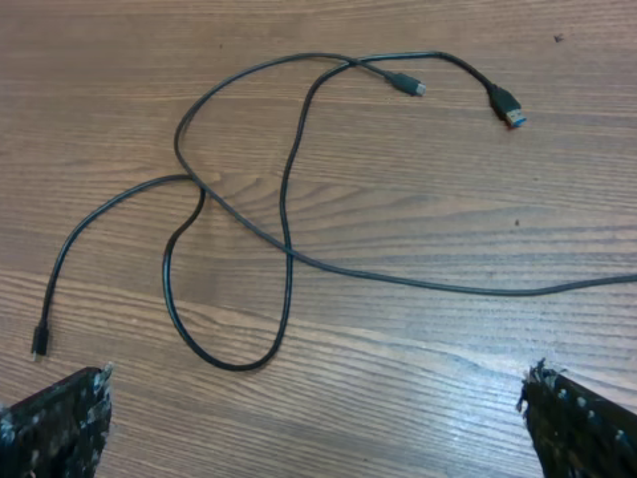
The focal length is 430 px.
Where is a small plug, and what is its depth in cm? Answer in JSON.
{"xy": [406, 84], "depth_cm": 39.9}
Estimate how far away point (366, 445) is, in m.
0.288
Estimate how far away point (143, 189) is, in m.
0.405
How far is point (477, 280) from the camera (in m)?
0.321
